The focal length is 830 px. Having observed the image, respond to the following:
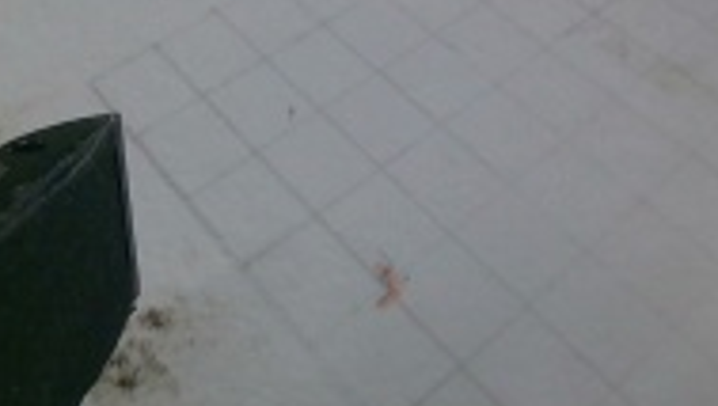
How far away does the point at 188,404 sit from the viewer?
16.6 centimetres

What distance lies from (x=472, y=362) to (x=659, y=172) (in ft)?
0.218

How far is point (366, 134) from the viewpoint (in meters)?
0.202

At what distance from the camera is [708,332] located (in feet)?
0.555

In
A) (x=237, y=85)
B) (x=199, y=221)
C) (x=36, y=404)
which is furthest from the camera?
(x=237, y=85)

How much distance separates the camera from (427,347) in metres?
0.171

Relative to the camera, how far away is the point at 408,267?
18.1 centimetres

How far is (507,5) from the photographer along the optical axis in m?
0.226

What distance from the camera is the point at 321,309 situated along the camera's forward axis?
0.176 meters

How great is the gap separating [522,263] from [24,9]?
155 mm

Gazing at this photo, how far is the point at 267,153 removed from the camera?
0.200 m

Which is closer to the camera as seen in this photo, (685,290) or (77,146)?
(77,146)

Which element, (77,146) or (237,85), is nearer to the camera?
(77,146)

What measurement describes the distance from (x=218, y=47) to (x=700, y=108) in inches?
5.00

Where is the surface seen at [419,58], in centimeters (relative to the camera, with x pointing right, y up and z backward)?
(1.6, 3.9, -21.6)

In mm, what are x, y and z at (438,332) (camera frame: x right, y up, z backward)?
(17, -26, -172)

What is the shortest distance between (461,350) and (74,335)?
9.8cm

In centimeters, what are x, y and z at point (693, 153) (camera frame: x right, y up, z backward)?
(8.1, 1.2, -19.5)

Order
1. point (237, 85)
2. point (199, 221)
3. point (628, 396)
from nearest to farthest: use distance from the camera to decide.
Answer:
point (628, 396) < point (199, 221) < point (237, 85)

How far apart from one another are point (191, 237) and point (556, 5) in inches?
4.66

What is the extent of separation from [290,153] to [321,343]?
5.0 centimetres

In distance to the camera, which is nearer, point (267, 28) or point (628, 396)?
point (628, 396)

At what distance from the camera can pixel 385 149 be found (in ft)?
0.653
